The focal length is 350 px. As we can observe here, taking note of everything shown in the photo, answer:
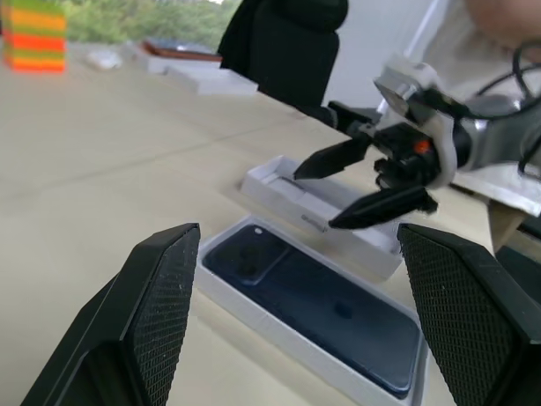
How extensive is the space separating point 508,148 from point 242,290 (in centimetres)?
26.3

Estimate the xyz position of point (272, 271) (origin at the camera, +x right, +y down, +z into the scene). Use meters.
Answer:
(0.002, 0.052, 0.264)

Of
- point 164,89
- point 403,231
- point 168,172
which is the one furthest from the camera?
point 164,89

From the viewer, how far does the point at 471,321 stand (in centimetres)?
6.8

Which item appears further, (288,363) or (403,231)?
(288,363)

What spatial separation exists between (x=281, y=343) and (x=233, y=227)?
106 millimetres

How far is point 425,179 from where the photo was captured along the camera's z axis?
0.291m

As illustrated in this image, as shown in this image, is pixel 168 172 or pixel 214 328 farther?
pixel 168 172

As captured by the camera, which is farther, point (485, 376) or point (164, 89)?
point (164, 89)

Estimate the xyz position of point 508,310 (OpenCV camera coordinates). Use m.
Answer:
(0.042, 0.019, 0.060)

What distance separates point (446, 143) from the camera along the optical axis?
0.916 feet

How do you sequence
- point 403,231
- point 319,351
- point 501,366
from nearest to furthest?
point 501,366 → point 403,231 → point 319,351

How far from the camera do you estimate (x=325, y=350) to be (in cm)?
22.0

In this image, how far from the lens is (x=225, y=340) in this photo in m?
0.218

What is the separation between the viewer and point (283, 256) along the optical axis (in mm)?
283

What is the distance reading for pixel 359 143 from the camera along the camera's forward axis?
331 mm

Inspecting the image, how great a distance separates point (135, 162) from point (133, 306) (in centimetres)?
32.2

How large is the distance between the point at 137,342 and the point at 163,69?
64.9 cm

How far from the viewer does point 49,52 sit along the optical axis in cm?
46.4

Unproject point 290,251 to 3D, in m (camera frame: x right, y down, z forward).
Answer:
(0.017, 0.041, 0.291)

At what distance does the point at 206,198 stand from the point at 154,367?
0.285 m

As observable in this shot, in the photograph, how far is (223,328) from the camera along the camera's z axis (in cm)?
22.4

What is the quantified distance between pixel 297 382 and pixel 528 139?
27.9cm
